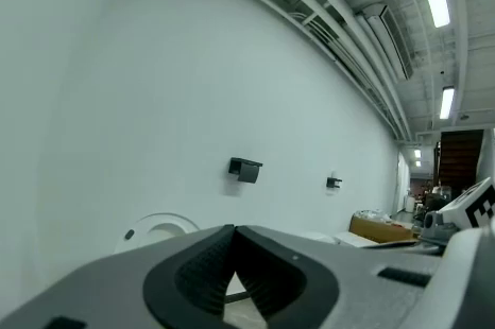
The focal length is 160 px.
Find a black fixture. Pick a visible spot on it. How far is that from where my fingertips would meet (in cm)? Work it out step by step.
Where the fingertips would meet: at (246, 223), depth ≈ 11.0 cm
Black fixture: at (246, 169), depth ≈ 90.8 cm
Forward = object depth - fingertip depth = 90.8 - 11.0 = 79.8 cm
Right of the fingertips ≈ 5.9 cm
Down from the fingertips ≈ 5.5 cm
Straight-line distance = √(forward² + right² + down²) = √(79.8² + 5.9² + 5.5²) = 80.2 cm
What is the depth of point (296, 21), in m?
1.21
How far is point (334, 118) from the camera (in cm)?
153.7
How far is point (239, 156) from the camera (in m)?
1.01
